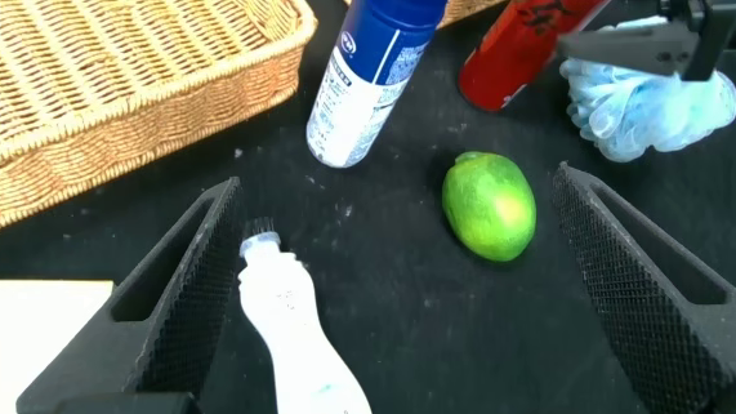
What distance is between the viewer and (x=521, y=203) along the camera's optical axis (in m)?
0.29

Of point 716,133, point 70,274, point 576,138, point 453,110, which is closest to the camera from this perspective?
point 70,274

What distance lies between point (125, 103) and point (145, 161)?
0.209ft

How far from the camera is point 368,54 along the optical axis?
0.22 meters

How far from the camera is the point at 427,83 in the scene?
0.39 metres

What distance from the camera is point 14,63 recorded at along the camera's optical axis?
0.27 m

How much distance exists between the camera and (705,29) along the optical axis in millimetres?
242

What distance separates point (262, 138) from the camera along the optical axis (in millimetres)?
310

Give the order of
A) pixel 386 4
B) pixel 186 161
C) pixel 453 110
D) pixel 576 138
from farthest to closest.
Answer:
pixel 576 138 > pixel 453 110 > pixel 186 161 > pixel 386 4

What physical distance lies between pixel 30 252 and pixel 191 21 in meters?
0.20

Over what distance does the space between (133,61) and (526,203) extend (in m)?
0.30

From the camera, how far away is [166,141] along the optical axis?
0.27m

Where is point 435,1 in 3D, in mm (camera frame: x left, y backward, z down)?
(-31, -192, -95)

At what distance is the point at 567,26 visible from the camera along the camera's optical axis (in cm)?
31.0

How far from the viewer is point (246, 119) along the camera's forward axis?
31.3 centimetres

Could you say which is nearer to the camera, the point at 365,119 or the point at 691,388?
the point at 691,388

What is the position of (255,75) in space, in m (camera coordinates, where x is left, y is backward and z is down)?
(0.076, -0.280, -0.089)

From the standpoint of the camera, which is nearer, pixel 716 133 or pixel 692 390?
pixel 692 390

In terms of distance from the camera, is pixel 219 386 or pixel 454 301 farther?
pixel 454 301

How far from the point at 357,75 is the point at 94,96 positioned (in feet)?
0.60

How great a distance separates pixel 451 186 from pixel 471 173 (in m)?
0.02

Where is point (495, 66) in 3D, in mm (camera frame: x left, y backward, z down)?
(-110, -358, -122)

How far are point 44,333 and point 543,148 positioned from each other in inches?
15.76
